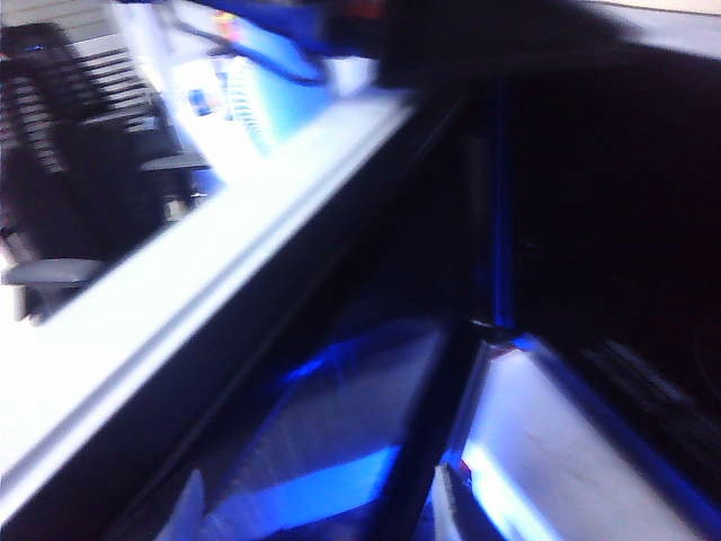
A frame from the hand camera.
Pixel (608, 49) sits 7 in from the camera.
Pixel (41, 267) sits 43 in from the camera.
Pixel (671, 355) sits 14 in from the camera.
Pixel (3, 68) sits 48 in from the camera.
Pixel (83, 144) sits 49 in from the camera.
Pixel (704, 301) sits 15 in from the camera.
